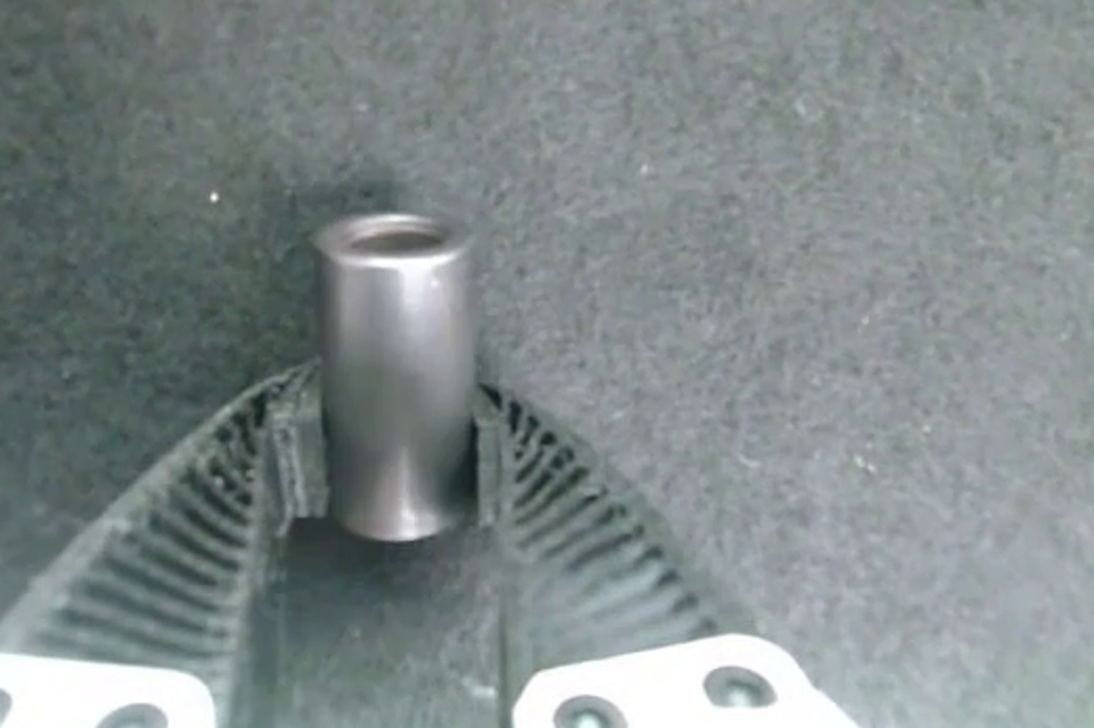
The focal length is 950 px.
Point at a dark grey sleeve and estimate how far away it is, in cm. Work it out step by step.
Pixel: (392, 365)
Edges: (323, 381), (476, 373)
Apparent size = sqrt((476 - 323)**2 + (381 - 373)**2) = 153 px
Physical size ~ 1.8 cm
Distance from the camera = focal length * physical size / apparent size = 950 * 1.8 / 153 = 11.2 cm
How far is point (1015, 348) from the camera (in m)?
0.132
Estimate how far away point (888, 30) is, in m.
0.136
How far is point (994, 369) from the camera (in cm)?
13.1
